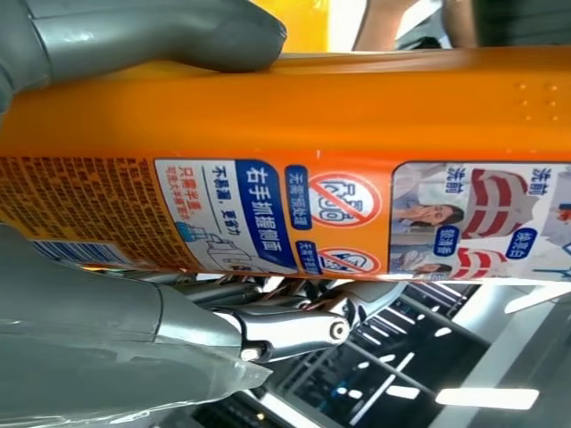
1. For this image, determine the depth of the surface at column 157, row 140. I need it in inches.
4 in
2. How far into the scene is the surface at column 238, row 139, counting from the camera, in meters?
0.09 m
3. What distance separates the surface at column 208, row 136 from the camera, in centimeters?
9 cm
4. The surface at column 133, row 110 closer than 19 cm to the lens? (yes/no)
yes
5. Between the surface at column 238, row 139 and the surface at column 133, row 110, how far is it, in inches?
1 in
